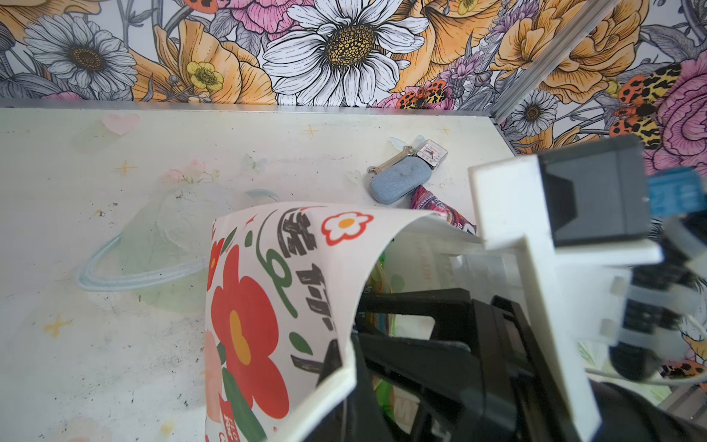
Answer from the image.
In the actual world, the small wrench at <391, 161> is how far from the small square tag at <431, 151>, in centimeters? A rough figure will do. ~10 centimeters
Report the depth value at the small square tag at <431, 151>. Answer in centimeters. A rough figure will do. ~58 centimeters
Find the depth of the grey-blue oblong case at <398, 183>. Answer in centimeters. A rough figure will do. ~49 centimeters
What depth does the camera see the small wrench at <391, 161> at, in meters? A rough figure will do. ~0.56 meters
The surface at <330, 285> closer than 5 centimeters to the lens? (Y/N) N
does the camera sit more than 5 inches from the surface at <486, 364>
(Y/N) N
